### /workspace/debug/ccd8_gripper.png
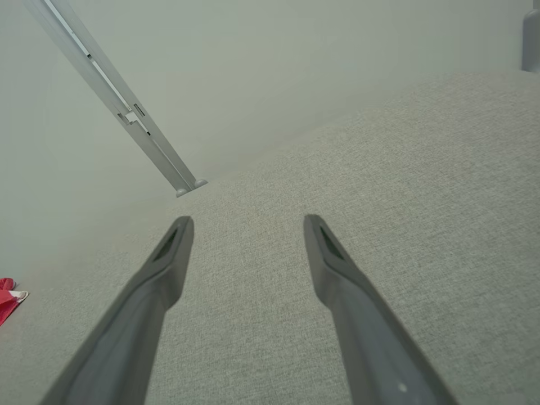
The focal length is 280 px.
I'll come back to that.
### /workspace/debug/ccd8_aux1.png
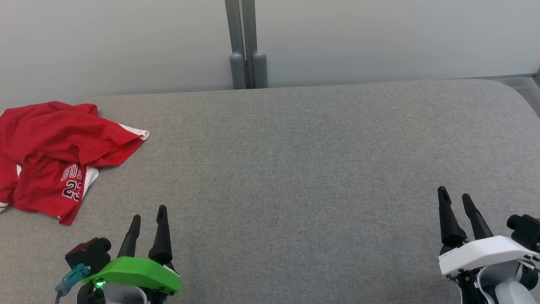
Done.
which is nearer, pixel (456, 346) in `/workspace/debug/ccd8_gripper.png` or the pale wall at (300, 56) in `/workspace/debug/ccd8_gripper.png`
Pixel (456, 346) in `/workspace/debug/ccd8_gripper.png`

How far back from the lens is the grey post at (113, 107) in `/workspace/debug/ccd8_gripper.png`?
66.0 centimeters

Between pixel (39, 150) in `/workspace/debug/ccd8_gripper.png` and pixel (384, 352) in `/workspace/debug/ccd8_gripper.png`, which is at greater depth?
Pixel (39, 150) in `/workspace/debug/ccd8_gripper.png`

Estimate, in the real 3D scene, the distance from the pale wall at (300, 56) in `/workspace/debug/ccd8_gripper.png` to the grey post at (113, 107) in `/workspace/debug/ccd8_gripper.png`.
48.0 centimeters

